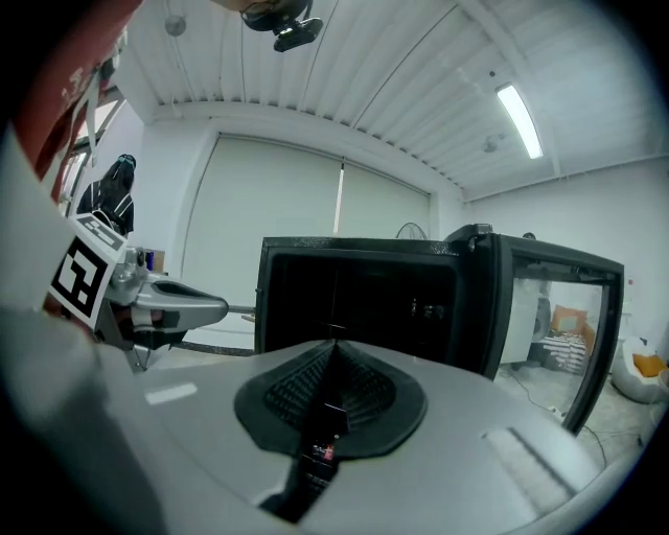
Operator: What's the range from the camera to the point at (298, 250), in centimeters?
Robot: 28.8
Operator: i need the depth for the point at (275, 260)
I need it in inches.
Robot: 12.1
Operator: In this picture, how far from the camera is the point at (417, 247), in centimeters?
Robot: 21.4
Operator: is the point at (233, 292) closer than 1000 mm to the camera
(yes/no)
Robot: no
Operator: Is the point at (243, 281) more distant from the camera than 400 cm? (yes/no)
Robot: no
